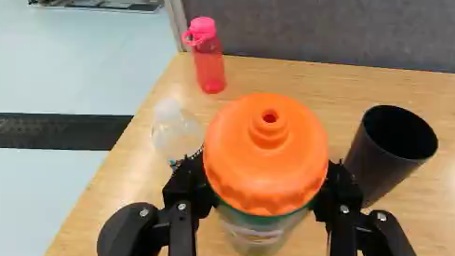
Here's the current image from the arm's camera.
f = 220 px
Checking: how far is the pink bottle from my camera right now? Use a full sentence.
Relative to the camera, the pink bottle sits at a depth of 0.495 m.
What's the biggest dimension of the pink bottle? Use a full sentence.
Tip to tip, the pink bottle measures about 0.174 m.
Teleop here, how wide is the pink bottle so I can set the jaws? Use a full sentence.
The breadth of the pink bottle is about 0.062 m.
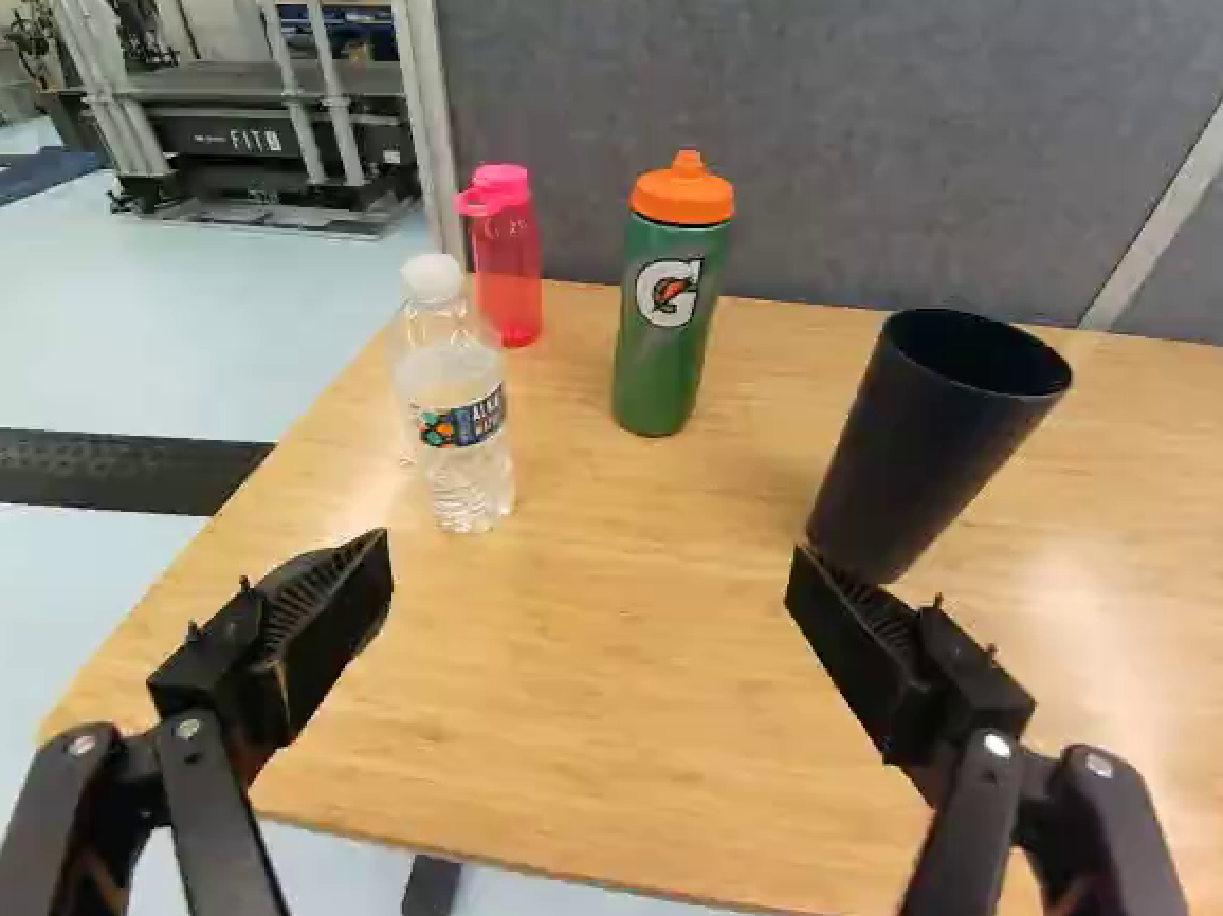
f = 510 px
Checking: how far is the orange cap from my camera right now? Use a full sentence.
Relative to the camera, the orange cap sits at a depth of 0.323 m.
Teleop here, how wide is the orange cap so I can set the jaws? Use a full sentence.
The breadth of the orange cap is about 0.065 m.
